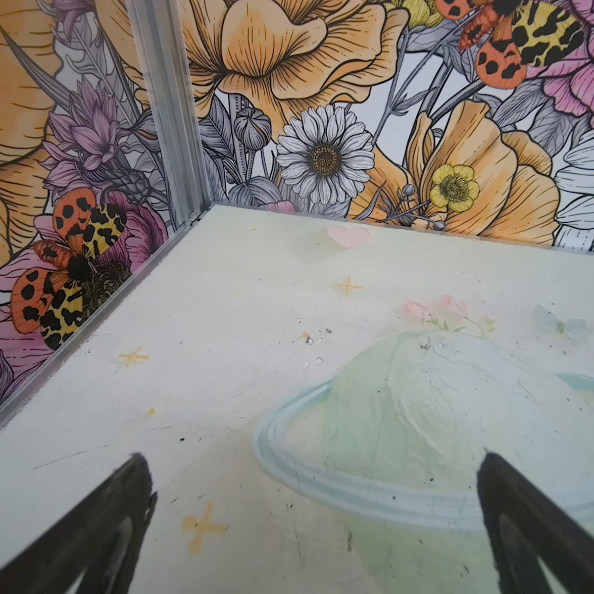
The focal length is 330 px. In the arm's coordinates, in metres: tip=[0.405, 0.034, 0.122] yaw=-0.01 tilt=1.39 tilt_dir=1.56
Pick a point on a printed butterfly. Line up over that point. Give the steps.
Printed butterfly: pixel (88, 225)
Going straight down, the gripper lands: below the image
Offset right in the image ≈ -0.229 m
Offset up in the image ≈ 0.266 m
Image right, in the arm's axes = (cos(yaw), sin(yaw)) = (cos(-0.01), sin(-0.01)) = (1.000, -0.010)
Image up, in the arm's axes = (-sin(yaw), cos(yaw)) = (0.010, 1.000)
Move = offset right × image right + offset up × image up = -0.229 × (1.000, -0.010) + 0.266 × (0.010, 1.000) = (-0.226, 0.268) m
Goal = tip + move = (0.405, 0.034) + (-0.226, 0.268) = (0.179, 0.302) m
Distance to move = √((-0.226)² + 0.268²) = 0.351 m
Lined up before the move (within 0.02 m)? 0.351 ≥ 0.02, so no
